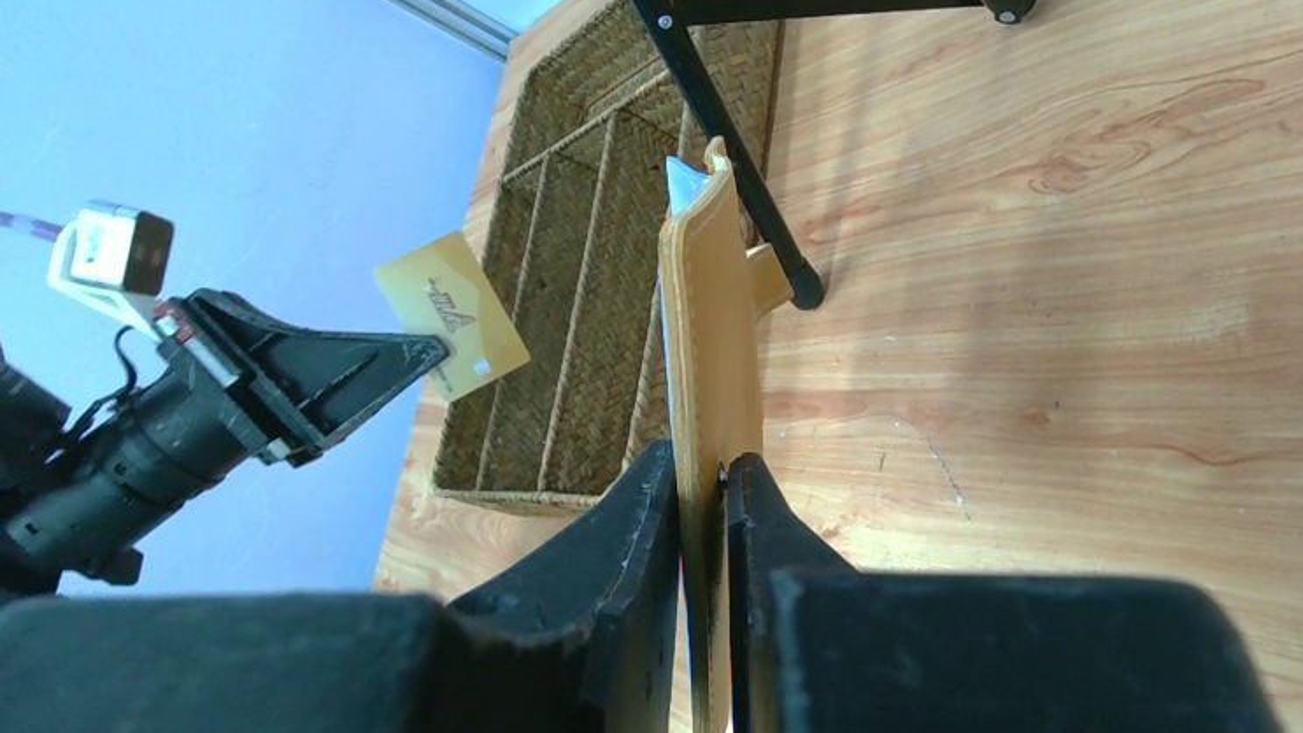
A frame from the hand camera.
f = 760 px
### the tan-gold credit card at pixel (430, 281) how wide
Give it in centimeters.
That'd be about 4.9 cm.

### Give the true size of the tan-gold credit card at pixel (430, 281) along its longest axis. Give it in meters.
Around 0.083 m long.

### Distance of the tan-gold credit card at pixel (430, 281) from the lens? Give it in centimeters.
The depth is 42.2 cm.

